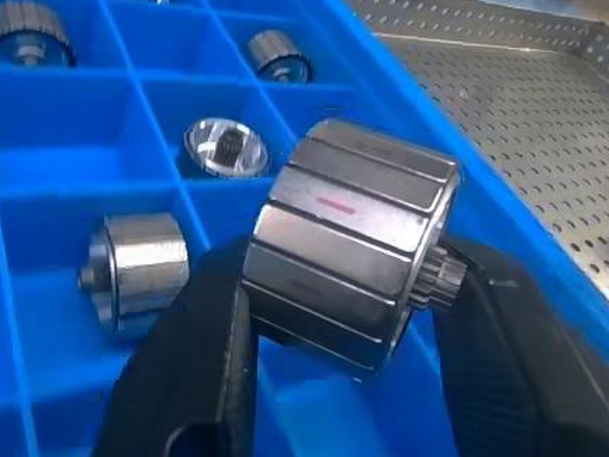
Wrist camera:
Operator: What's the depth of the surface at [571, 343] in this frame? (Unit: millimeters) A rough figure will do.
Robot: 67
Operator: I'd like to know the distance between the surface at [364, 194] and the surface at [142, 173]. (Unit: millimeters) A rough figure will do.
Robot: 122
Operator: For this image, determine the depth of the surface at [459, 259]. (Unit: millimeters) A rough figure will do.
Robot: 84
Operator: how far apart the surface at [156, 20] and the surface at [459, 259]
(Unit: millimeters) A rough figure will do.
Robot: 194
Operator: Checking: how far is the surface at [218, 310] from my camera right now? (Unit: millimeters) A rough figure will do.
Robot: 73
Operator: Measure the surface at [107, 335] to the surface at [218, 310], straight line. (Unit: millimeters) A rough figure will do.
Robot: 98
Operator: Depth to the surface at [142, 173], please. (Unit: millimeters) A rough figure will do.
Robot: 182
Operator: How much further from the camera does the surface at [156, 20] appear to be than the surface at [364, 194]? (Unit: millimeters) A rough figure will do.
Robot: 151
